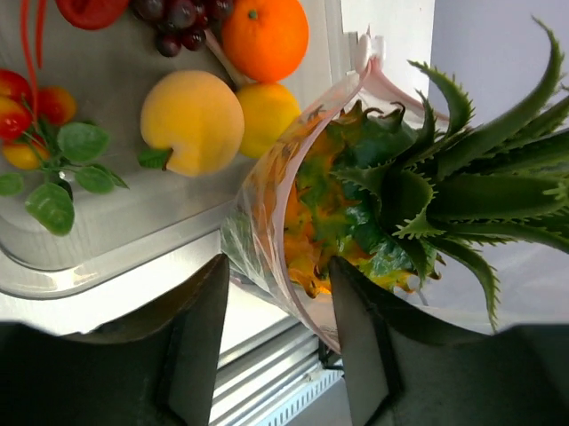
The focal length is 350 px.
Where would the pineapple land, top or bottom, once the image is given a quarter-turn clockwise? bottom
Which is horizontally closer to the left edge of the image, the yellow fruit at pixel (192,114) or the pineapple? the yellow fruit
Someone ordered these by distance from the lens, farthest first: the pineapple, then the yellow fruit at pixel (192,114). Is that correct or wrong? wrong
